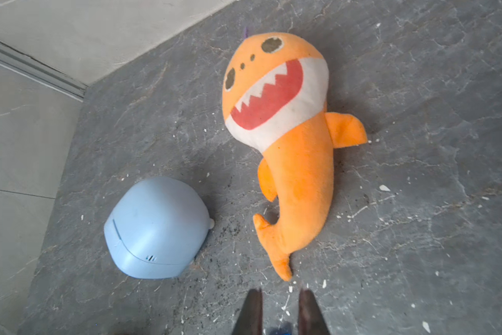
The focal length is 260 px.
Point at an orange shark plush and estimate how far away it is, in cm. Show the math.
Location: (276, 79)
Edges: (268, 33), (323, 225)
Size in the image = √((323 - 268)² + (225 - 33)²) = 200 px
Real size ≈ 17.9 cm
Depth = focal length × real size / size in the image = 260 × 17.9 / 200 = 23.3 cm
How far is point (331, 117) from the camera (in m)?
0.246
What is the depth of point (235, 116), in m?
0.260
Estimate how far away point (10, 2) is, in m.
0.503
